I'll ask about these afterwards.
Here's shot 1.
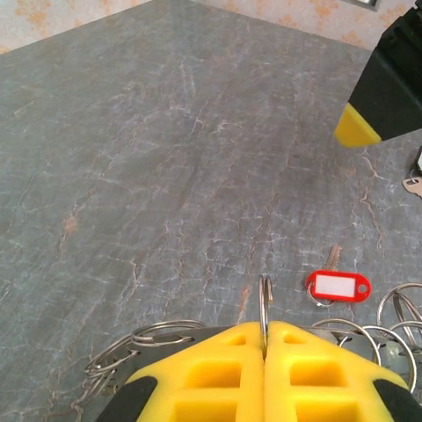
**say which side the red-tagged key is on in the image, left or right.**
right

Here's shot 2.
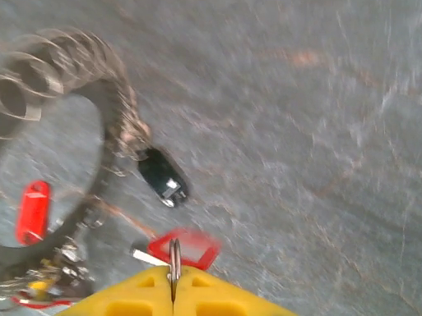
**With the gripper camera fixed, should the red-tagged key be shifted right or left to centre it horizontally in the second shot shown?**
right

